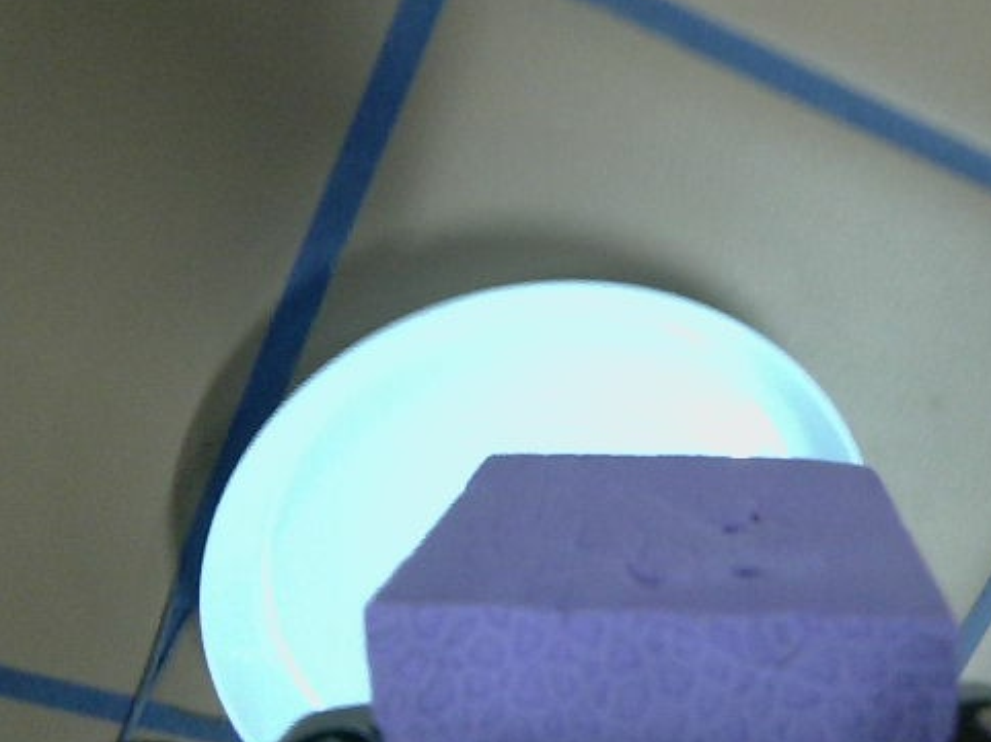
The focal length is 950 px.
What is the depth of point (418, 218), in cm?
26.8
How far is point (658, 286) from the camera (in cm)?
28.5
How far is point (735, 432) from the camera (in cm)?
29.4
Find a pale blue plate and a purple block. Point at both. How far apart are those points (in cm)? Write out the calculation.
Pale blue plate: pixel (408, 477), depth ≈ 28.2 cm
Purple block: pixel (663, 629), depth ≈ 10.7 cm
Difference in the image plane ≈ 6.6 cm
Depth difference = 28.2 − 10.7 = 17.5 cm
Distance = √(difference in the image plane² + depth difference²) = √(6.6² + 17.5²) = 18.7 cm
